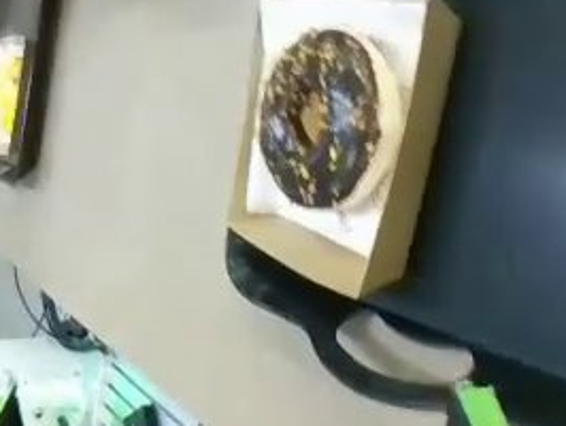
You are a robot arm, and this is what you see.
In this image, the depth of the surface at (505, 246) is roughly 326 mm.
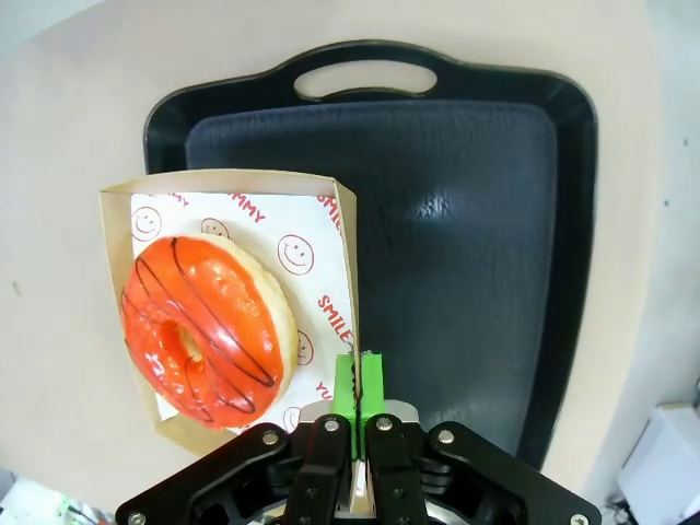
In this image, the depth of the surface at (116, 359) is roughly 317 mm.
